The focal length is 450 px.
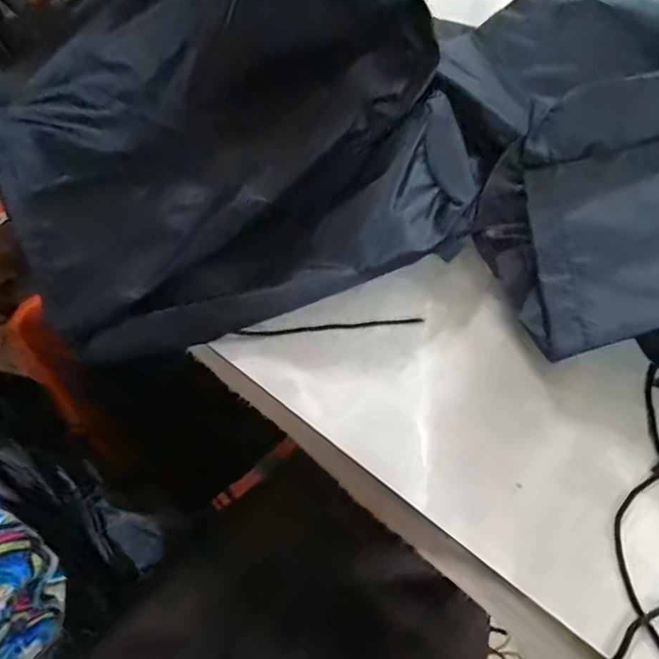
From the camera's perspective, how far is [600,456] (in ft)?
1.147

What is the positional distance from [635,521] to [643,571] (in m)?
0.032

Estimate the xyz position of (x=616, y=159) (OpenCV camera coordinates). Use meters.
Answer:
(0.239, -0.142, 0.377)

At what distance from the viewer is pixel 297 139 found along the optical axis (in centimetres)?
41.4

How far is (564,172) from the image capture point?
389 millimetres

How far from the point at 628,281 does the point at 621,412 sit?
10.4 centimetres

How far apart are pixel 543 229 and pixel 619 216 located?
0.186ft

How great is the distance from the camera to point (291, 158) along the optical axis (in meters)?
0.416

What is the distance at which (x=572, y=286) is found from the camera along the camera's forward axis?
371 mm

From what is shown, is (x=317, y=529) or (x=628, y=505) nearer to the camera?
(x=628, y=505)

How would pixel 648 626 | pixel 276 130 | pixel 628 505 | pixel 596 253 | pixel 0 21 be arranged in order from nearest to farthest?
pixel 648 626 < pixel 628 505 < pixel 596 253 < pixel 276 130 < pixel 0 21

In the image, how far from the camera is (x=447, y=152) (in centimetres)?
39.8

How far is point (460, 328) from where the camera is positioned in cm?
40.5

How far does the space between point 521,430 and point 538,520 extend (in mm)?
66

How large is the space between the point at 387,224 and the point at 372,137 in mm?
94

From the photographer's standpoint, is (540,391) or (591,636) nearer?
(591,636)

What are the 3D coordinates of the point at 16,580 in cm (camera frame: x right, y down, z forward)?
(-12.3, 9.8, 17.8)

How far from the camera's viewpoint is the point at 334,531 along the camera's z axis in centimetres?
55.9

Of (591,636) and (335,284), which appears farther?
(335,284)

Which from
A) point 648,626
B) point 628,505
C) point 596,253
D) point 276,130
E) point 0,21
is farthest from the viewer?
point 0,21

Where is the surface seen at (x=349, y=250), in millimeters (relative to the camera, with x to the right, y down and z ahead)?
(17, -69, 395)

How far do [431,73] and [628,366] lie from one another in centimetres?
29.9

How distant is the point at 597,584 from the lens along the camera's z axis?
0.314 meters
